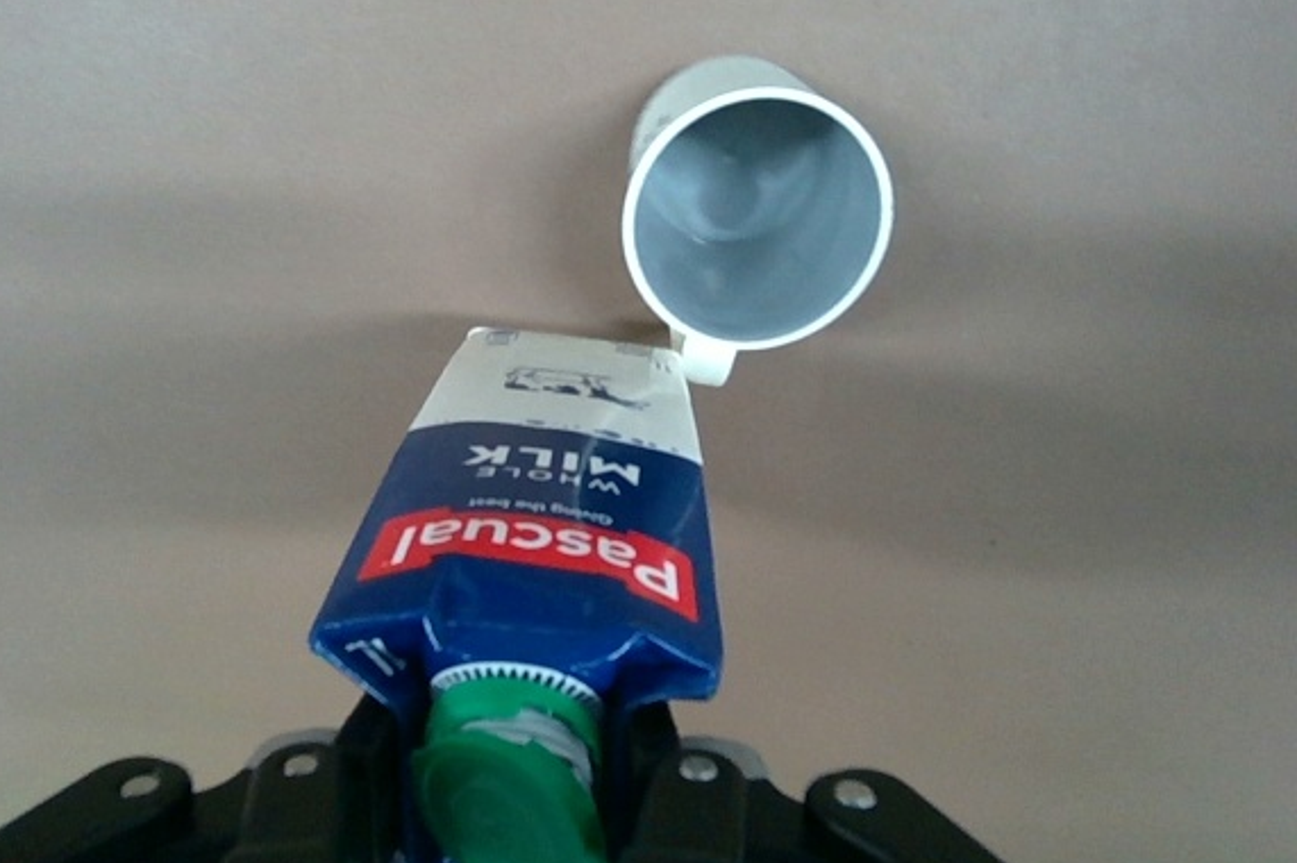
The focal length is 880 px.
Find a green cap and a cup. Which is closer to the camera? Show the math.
Green cap: pixel (507, 807), depth ≈ 12.2 cm
Cup: pixel (759, 194), depth ≈ 34.6 cm
Depths: 12.2 < 34.6
Answer: green cap
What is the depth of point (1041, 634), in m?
0.41
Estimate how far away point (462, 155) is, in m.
0.36
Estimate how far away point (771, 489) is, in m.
0.40
